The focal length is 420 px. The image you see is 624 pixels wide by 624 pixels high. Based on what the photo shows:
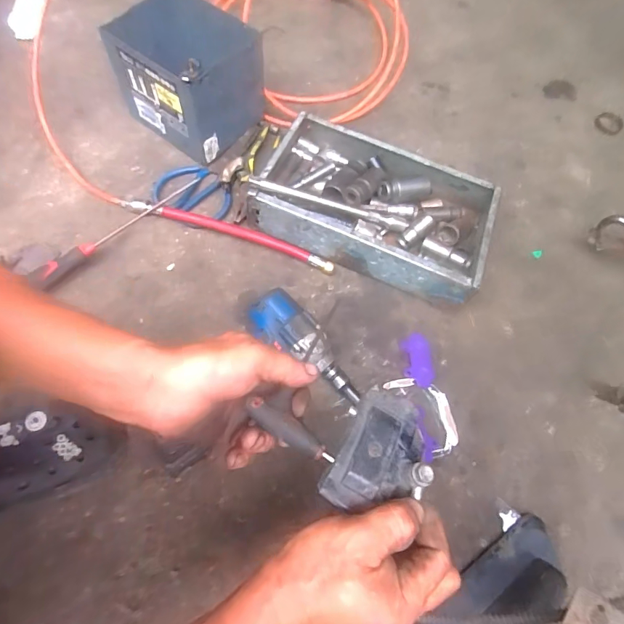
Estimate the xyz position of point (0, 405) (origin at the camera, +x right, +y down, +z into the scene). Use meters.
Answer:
(-0.354, 0.106, 0.483)

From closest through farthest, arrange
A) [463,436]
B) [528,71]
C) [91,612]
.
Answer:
[91,612] → [463,436] → [528,71]

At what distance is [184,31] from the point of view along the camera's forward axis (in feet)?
2.096

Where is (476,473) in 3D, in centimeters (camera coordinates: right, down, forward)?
(20.8, 20.4, 54.5)

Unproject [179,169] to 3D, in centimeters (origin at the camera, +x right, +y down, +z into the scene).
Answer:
(-20.9, -22.6, 66.4)

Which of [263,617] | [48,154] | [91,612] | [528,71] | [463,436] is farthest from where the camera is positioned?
[528,71]

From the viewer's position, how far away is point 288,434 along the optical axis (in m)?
0.305

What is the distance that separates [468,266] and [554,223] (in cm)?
23.9

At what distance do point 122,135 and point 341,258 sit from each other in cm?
42.3

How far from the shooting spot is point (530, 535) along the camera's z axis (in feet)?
1.627

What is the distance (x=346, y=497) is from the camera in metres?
0.295

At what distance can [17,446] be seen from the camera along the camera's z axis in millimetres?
438

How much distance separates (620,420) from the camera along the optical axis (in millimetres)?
570

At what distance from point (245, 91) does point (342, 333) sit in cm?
37.4

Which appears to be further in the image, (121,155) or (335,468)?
(121,155)

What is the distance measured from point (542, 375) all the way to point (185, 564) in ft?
1.687

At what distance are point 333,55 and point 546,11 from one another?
20.80 inches

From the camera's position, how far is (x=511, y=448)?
1.854 feet

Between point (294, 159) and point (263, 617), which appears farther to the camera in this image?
point (294, 159)

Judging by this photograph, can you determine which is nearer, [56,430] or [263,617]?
[263,617]

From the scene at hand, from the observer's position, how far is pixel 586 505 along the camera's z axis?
54.0cm

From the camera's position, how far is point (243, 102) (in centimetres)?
62.7

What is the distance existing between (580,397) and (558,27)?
856mm
